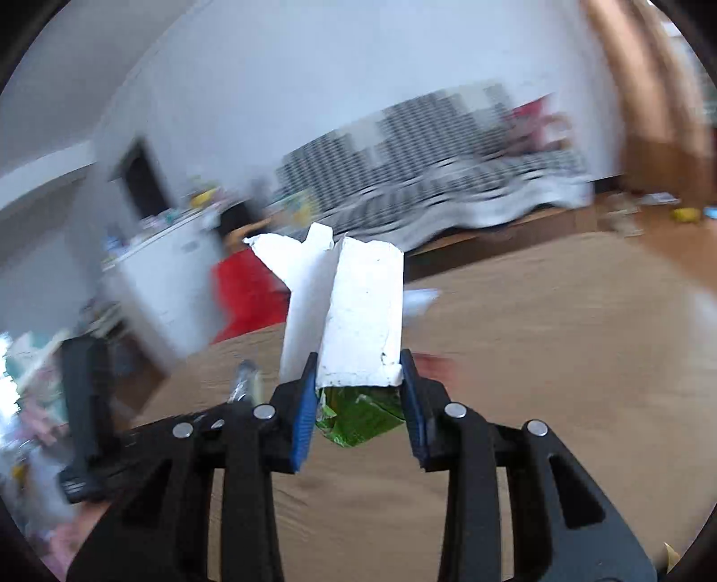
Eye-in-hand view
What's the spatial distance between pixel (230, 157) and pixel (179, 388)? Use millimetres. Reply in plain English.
Straight line: 1759 mm.
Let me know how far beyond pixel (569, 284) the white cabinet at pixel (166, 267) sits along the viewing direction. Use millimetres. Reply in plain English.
975 mm farther.
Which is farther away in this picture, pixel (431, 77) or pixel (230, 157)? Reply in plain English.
Probably pixel (230, 157).
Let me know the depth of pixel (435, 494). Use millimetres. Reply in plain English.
It's roughly 192 mm from the lens.
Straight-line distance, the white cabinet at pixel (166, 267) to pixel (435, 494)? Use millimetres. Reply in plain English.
The distance is about 1659 mm.
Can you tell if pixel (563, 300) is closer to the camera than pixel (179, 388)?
yes
